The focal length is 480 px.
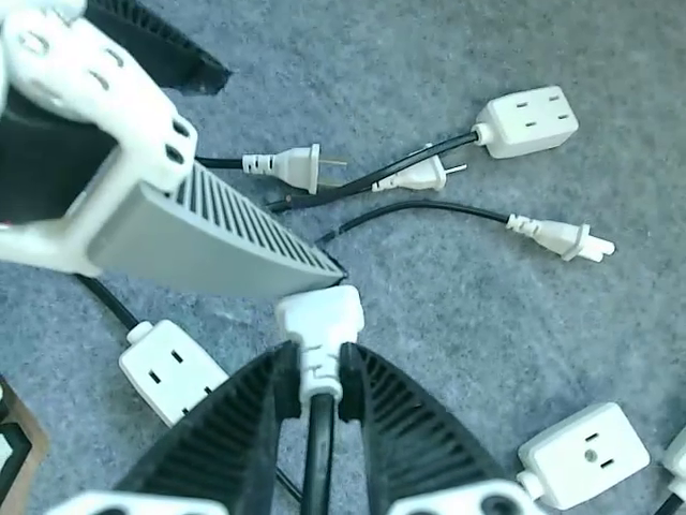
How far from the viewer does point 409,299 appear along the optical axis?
250 millimetres

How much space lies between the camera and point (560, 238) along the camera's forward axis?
10.21 inches

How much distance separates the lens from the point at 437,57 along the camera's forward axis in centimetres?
29.6

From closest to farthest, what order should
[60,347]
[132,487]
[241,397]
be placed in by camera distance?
[132,487], [241,397], [60,347]

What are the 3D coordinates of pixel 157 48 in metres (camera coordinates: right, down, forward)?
(-0.057, -0.059, 0.138)

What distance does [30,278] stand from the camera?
9.16 inches

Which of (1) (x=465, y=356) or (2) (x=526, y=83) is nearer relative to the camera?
(1) (x=465, y=356)

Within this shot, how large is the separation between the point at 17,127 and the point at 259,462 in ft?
0.226

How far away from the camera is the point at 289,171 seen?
252 millimetres

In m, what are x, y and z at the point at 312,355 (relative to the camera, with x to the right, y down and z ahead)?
(-0.011, 0.024, 0.121)

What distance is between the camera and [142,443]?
21.7cm

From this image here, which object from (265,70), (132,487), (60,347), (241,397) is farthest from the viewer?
(265,70)

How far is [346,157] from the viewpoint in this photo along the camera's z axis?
271mm

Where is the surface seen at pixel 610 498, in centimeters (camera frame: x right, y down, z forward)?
(12.1, 11.4, 23.0)

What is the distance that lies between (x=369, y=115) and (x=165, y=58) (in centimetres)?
15.3

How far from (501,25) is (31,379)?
1.066ft

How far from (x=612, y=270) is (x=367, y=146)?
15.2 centimetres

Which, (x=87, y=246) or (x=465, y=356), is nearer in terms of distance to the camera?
(x=87, y=246)

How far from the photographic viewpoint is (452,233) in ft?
0.866

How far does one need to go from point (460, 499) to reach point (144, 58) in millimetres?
137

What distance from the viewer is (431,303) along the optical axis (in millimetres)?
250

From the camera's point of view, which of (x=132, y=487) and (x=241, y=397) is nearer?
(x=132, y=487)

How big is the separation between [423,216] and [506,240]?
0.155 feet
